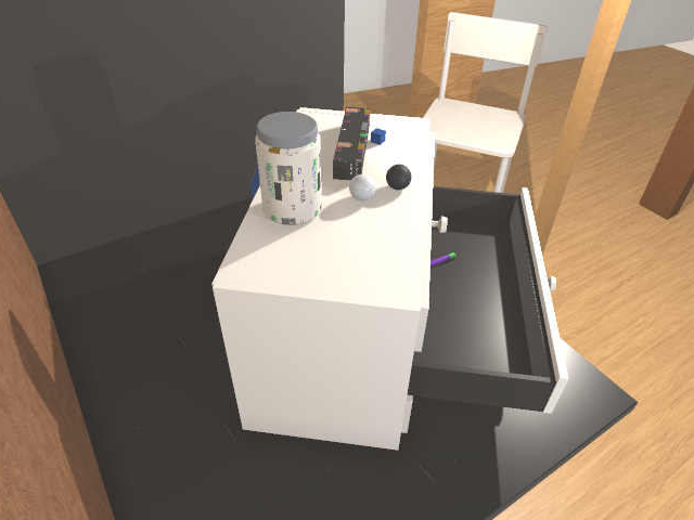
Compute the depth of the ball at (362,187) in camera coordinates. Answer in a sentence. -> From the lens, the ball at (362,187) is about 0.767 m away.
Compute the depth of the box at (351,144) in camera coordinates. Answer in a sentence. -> From the lens, the box at (351,144) is about 0.851 m away.
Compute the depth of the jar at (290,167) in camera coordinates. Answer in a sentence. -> From the lens, the jar at (290,167) is about 0.677 m away.
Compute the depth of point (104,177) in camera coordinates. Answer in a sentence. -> From the lens, point (104,177) is about 1.191 m away.
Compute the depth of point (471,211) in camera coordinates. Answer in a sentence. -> From the lens, point (471,211) is about 1.095 m away.
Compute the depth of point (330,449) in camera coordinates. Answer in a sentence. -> From the lens, point (330,449) is about 0.838 m away.
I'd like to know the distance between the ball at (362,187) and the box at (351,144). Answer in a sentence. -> Going straight from the ball at (362,187) to the box at (351,144) covers 0.119 m.
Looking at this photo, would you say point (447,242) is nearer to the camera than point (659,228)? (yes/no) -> yes
